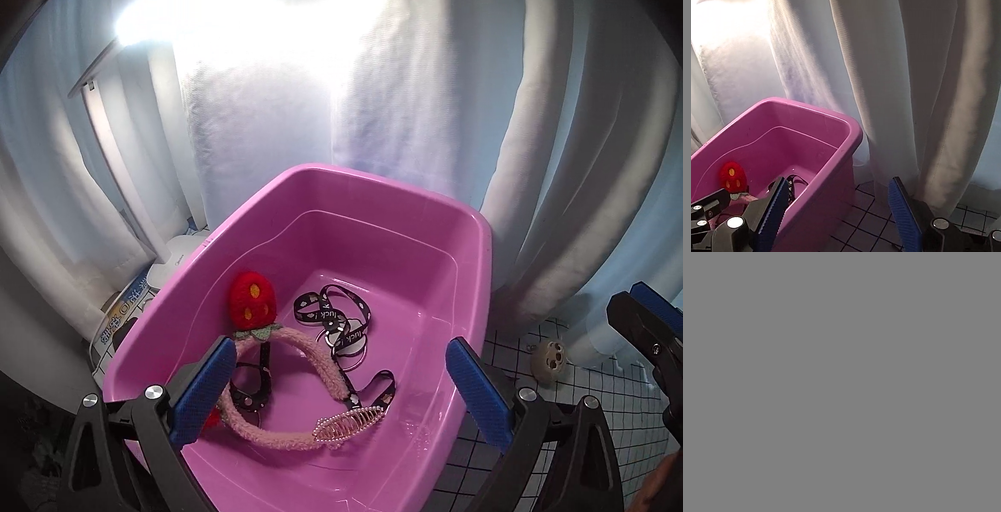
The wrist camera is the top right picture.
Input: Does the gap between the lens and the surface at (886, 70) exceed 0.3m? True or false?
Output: false
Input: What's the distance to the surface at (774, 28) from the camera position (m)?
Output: 0.294m
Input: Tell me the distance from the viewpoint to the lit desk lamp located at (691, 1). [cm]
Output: 23.5cm
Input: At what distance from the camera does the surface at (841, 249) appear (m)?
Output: 0.332m
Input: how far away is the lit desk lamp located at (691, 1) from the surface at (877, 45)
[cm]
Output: 32.2cm
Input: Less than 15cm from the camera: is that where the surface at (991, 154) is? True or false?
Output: false
